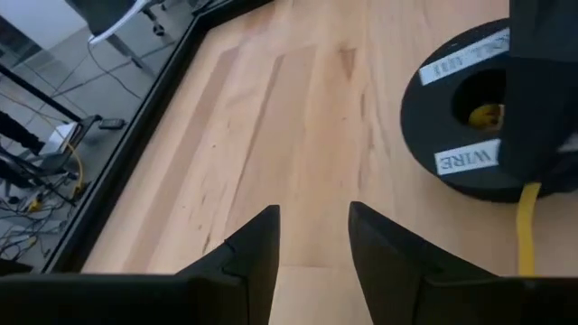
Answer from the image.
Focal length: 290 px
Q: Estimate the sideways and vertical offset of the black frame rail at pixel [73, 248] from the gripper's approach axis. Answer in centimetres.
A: 18.8 centimetres to the left, 8.9 centimetres down
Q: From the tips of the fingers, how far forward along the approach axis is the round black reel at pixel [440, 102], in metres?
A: 0.031 metres
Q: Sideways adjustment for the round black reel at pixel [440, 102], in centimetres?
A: 5.4 centimetres to the right
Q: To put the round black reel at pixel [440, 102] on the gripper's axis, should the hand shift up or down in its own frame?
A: up
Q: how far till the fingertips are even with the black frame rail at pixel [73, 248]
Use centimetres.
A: 10.1 centimetres
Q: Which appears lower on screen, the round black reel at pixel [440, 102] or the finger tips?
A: the finger tips
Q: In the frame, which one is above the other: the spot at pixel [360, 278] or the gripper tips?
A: the gripper tips
